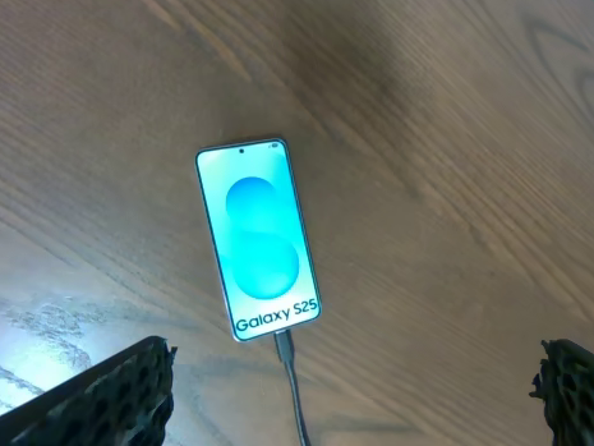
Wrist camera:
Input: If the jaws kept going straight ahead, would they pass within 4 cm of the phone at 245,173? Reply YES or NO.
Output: NO
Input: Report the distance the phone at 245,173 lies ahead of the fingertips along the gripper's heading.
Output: 8.8 in
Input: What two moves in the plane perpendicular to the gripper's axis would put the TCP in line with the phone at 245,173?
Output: left 3.3 in and down 1.4 in
